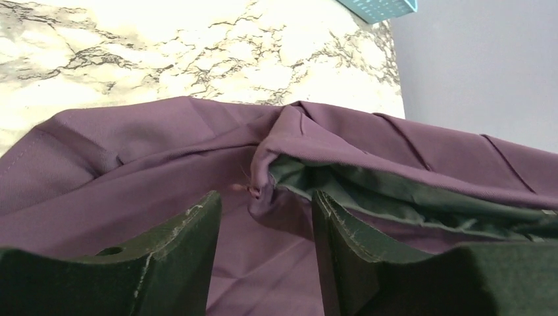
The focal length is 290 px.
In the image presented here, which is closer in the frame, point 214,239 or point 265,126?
point 214,239

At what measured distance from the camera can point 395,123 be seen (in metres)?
0.23

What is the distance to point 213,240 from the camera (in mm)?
128

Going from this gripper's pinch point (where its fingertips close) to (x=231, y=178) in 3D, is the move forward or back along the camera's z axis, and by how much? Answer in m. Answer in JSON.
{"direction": "forward", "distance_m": 0.074}

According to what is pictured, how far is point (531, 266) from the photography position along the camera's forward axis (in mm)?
33

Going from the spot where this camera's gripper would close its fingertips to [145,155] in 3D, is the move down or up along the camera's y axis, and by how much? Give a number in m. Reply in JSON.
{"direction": "up", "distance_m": 0.023}

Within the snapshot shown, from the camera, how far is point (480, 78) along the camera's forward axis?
1.987ft

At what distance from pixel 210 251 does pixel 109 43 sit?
17.3 cm

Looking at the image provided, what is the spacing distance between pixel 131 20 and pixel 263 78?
0.14 metres

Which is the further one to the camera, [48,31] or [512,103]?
[512,103]

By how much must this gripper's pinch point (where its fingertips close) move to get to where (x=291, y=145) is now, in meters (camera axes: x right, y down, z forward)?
(0.012, -0.028, 0.006)

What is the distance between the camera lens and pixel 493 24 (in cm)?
57.2

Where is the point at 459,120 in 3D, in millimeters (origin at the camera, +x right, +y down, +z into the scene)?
(409, -93, 648)

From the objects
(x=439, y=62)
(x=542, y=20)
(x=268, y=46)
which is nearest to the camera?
(x=268, y=46)

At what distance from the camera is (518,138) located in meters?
0.59

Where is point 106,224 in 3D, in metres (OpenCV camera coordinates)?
(-0.106, 0.038, 0.171)

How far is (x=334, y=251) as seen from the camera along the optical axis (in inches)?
3.71

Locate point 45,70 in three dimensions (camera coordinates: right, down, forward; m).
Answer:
(-0.145, -0.056, 0.173)

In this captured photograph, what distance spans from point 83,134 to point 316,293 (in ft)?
0.73

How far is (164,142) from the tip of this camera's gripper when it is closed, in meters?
0.10

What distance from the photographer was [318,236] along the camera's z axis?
0.419 feet

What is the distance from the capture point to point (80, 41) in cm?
18.8

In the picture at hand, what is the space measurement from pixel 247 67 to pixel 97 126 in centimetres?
17.0

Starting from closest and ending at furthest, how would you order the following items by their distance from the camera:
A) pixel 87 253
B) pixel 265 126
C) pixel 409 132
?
pixel 87 253 < pixel 409 132 < pixel 265 126

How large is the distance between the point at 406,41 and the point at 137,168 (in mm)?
698

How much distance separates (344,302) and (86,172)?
0.17 metres

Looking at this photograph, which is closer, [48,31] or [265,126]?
[48,31]
